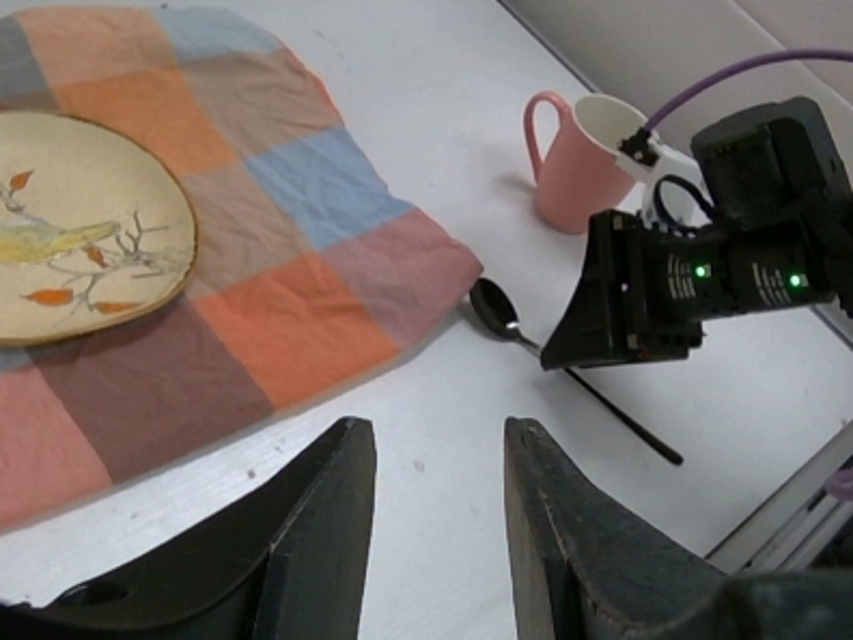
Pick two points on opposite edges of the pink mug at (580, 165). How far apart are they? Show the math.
Actual span ≈ 11.5 cm
Edge pixels: (575, 231), (586, 96)
Span in pixels = √((586 - 575)² + (231 - 96)²) = 135 px
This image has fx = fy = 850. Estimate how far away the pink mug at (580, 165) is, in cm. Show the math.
Distance from the camera = focal length × actual span / span in pixels = 850 × 11.5 / 135 = 72.4 cm
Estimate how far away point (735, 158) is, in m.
0.470
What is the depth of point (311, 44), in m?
0.785
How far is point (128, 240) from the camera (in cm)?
55.9
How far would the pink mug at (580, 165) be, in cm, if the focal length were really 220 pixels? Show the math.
Distance from the camera = focal length × actual span / span in pixels = 220 × 11.5 / 135 = 18.7 cm
